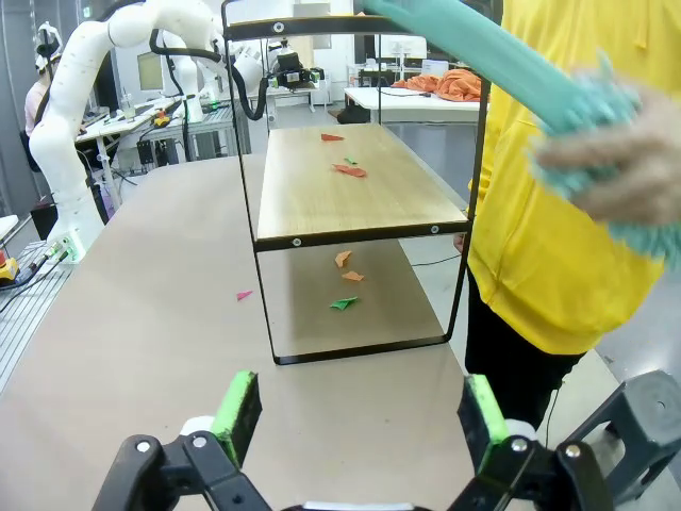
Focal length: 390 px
Q1. How far into the scene is the surface at (x=30, y=461), counting from the camera (cm)? Answer in JSON.
A1. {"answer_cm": 33.3}

Q2. Estimate the distance that separates the surface at (x=30, y=461) and the surface at (x=186, y=352). (Unit: cm) Answer in JSON.
A2. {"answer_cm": 26.7}

Q3. Would you say the surface at (x=154, y=236) sits under 100 centimetres away from the camera? Answer in JSON.
A3. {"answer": true}

